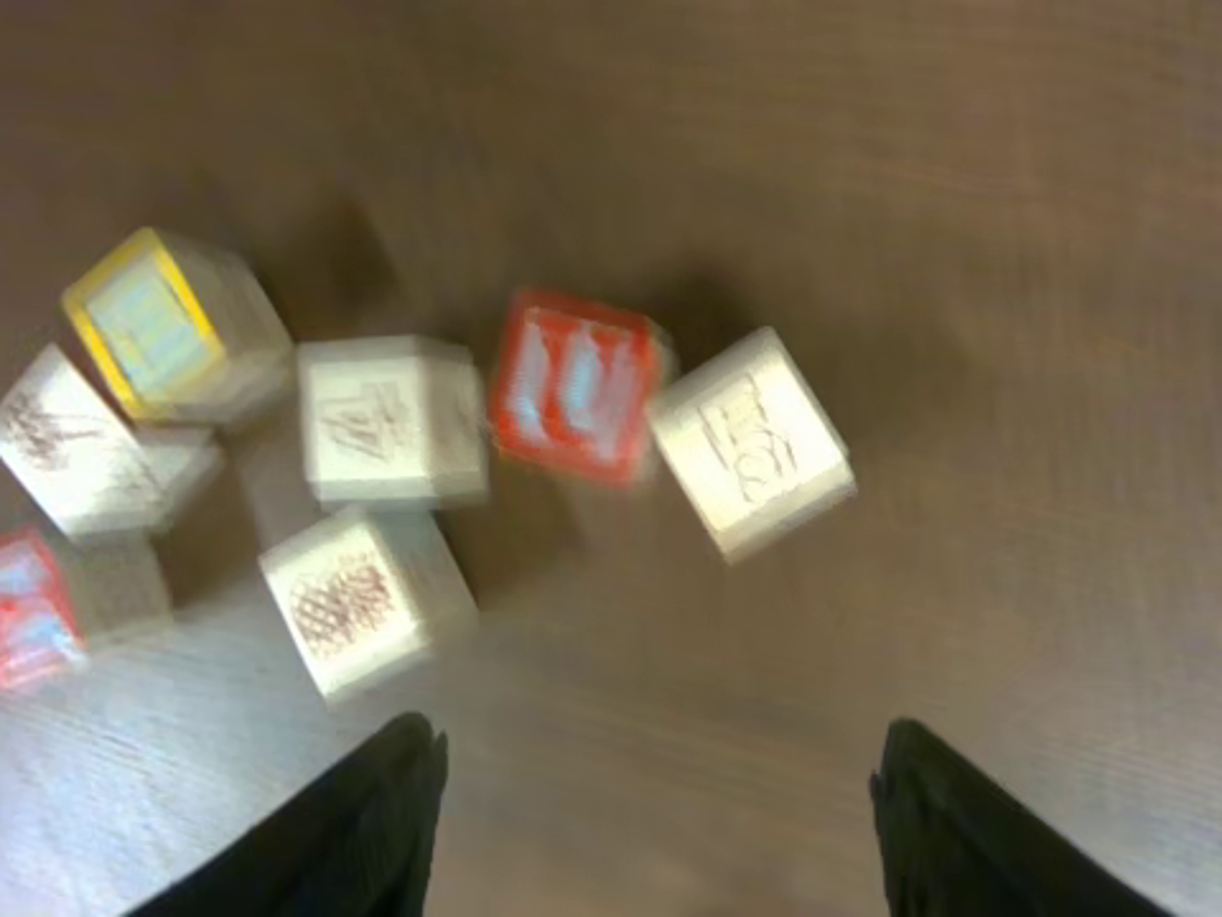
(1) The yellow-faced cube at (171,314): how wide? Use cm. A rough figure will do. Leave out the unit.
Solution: 4
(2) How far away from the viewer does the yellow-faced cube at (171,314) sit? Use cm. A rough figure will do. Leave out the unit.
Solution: 19
